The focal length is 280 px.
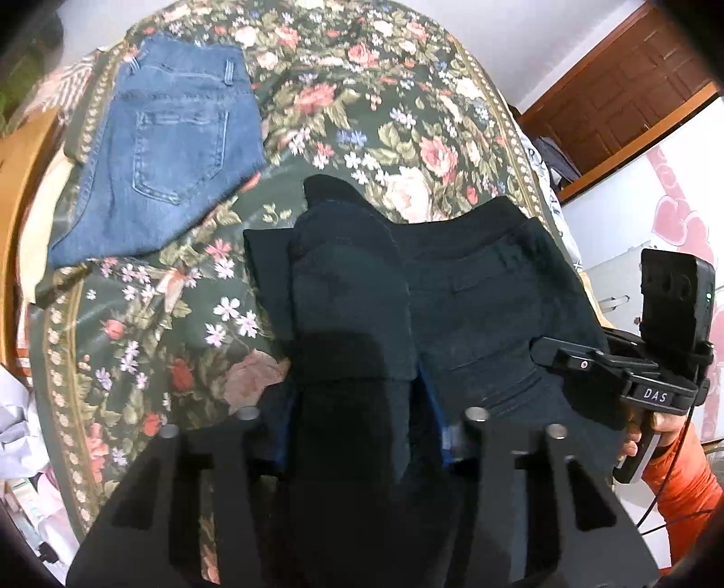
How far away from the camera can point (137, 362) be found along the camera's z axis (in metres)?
0.144

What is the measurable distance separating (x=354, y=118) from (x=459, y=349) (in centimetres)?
20.6

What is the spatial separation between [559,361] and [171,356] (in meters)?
0.234

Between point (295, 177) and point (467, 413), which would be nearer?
point (467, 413)

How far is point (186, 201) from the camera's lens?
0.731ft

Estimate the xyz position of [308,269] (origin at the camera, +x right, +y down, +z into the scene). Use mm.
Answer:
(-25, -10, 124)

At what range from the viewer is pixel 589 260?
966 mm

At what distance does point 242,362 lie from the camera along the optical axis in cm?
12.9

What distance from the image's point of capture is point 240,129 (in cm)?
25.3

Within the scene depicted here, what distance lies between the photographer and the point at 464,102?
381 millimetres

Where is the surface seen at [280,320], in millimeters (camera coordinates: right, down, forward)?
(-42, 14, 137)

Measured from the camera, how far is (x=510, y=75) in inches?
53.28

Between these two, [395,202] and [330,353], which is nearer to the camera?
[330,353]

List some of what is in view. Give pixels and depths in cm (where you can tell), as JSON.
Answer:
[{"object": "floral bedspread", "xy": [362, 91], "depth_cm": 21.7}, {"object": "brown door", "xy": [625, 82]}]

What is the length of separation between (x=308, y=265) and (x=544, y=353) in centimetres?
15.1

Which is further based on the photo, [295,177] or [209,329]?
[295,177]

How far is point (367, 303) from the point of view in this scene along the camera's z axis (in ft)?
0.378

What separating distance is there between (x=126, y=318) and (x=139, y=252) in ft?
0.203
